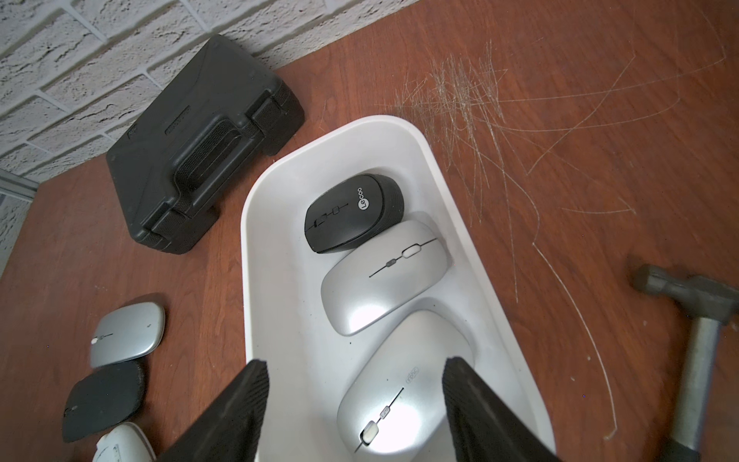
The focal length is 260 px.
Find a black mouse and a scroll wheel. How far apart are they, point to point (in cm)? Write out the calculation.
Black mouse: at (360, 207), depth ≈ 22.7 cm
Scroll wheel: at (414, 249), depth ≈ 20.7 cm
Offset across the image ≈ 5.4 cm
Depth offset = 22.7 - 20.7 = 2.0 cm
Distance = √(offset across the image² + depth offset²) = √(5.4² + 2.0²) = 5.8 cm
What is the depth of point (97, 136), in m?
0.518
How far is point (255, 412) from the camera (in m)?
0.079
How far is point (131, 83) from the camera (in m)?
0.430
